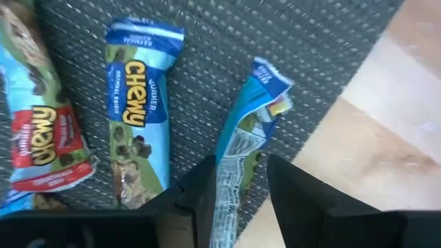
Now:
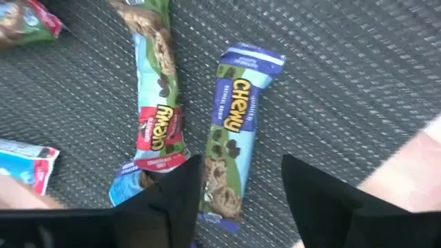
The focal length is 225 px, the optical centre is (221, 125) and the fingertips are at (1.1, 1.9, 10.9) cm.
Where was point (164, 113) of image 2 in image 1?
[42, 115]
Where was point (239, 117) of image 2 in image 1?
[140, 107]
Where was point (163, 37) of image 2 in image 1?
[16, 14]
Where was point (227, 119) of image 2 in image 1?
[126, 112]
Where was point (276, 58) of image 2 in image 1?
[174, 32]
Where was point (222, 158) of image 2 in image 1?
[131, 160]
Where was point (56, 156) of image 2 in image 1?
out of view
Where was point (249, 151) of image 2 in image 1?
[163, 147]
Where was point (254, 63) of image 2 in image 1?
[148, 41]
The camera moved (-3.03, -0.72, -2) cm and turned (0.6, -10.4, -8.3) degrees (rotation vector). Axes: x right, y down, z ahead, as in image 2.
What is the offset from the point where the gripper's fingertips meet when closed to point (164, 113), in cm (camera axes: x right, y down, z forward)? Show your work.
Same point in image 1: (42, 115)
Lens distortion: small
Without the rotation = (42, 115) rotated by (-0.6, 10.4, 8.3) degrees = (103, 98)
Disparity in x = 103 - 164 = -61 px
Pixels from centre = 103 - 221 = -118 px
Depth = (focal length * move right - pixels from centre * move ahead) / disparity = (225 * (-3.03) - (-118) * (-2)) / (-61) = (-681.75 - 236) / (-61) = -917.75 / (-61) = 15.0 cm
Right of the camera = (x - centre x) * depth / focal length = (164 - 221) * 15.0 / 225 = -3.8 cm
Down from the camera = (y - centre y) * depth / focal length = (113 - 125) * 15.0 / 225 = -0.8 cm
From the fingertips = (right, down, depth) - fingertips = (-3.8, -0.8, 15.0) - (1.1, 1.9, 10.9) = (-4.9, -2.7, 4.1) cm
Between the fingers? no
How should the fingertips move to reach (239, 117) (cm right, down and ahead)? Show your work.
Same point in image 1: (140, 107)
Lens distortion: small
Without the rotation = (140, 107) rotated by (-0.6, 10.4, 8.3) degrees = (187, 102)
Disparity in x = 187 - 239 = -52 px
Pixels from centre = 187 - 221 = -34 px
Depth = (focal length * move right - pixels from centre * move ahead) / disparity = (225 * (-3.03) - (-34) * (-2)) / (-52) = (-681.75 - 68) / (-52) = -749.75 / (-52) = 14.4 cm
Right of the camera = (x - centre x) * depth / focal length = (239 - 221) * 14.4 / 225 = 1.2 cm
Down from the camera = (y - centre y) * depth / focal length = (117 - 125) * 14.4 / 225 = -0.5 cm
From the fingertips = (right, down, depth) - fingertips = (1.2, -0.5, 14.4) - (1.1, 1.9, 10.9) = (0.1, -2.4, 3.5) cm
Between the fingers? no
